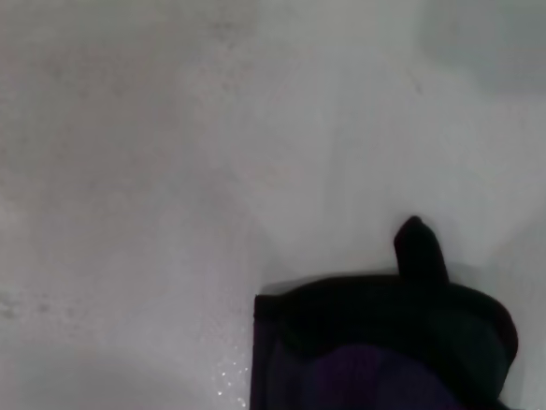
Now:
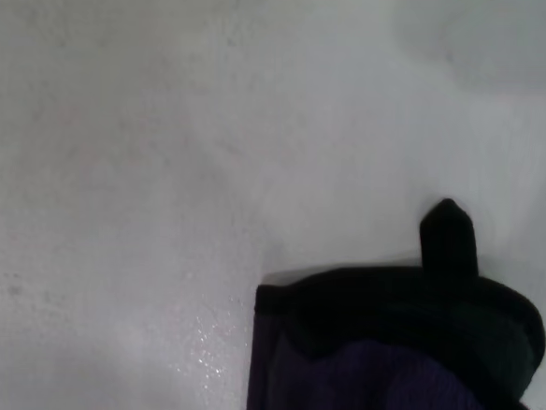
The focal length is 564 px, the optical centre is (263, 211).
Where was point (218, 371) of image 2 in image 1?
[223, 373]
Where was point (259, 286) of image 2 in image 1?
[257, 296]
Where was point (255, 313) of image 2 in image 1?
[255, 320]
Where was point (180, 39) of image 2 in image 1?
[178, 85]
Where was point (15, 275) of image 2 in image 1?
[43, 294]
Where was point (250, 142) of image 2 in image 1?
[241, 169]
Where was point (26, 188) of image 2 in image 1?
[51, 218]
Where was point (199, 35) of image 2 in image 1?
[194, 80]
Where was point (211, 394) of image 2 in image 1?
[217, 393]
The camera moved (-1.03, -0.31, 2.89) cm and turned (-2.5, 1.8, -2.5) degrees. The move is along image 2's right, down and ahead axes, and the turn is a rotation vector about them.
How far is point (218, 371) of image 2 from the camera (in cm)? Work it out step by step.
Match in image 1: (223, 373)
Lens distortion: small
With the camera's turn undone = (223, 373) rotated by (2.5, -1.8, 2.5) degrees = (199, 345)
Parallax in y = 345 - 371 = -26 px
Pixels from centre = 345 - 211 = 134 px
Depth = (focal length * move down - pixels from centre * move ahead) / parallax = (564 * (-0.31) - 134 * 2.89) / (-26) = (-174.84 - 387.26) / (-26) = -562.1 / (-26) = 21.6 cm
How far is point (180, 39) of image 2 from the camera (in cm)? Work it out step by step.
Match in image 1: (178, 85)
Lens distortion: small
With the camera's turn undone = (178, 85) rotated by (2.5, -1.8, 2.5) degrees = (165, 54)
Parallax in x = 165 - 180 = -15 px
Pixels from centre = 165 - 263 = -98 px
Depth = (focal length * move right - pixels from centre * move ahead) / parallax = (564 * (-1.03) - (-98) * 2.89) / (-15) = (-580.92 - (-283.22)) / (-15) = -297.7 / (-15) = 19.8 cm
